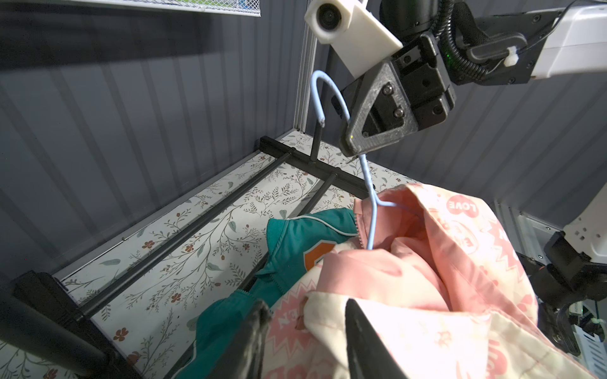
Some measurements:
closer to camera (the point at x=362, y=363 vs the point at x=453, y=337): The point at x=362, y=363
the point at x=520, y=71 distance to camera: 0.221 meters
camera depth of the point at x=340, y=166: 0.707 meters
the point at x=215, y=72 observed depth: 0.483 meters
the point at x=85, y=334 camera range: 0.269 meters
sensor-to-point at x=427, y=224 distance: 0.177 meters
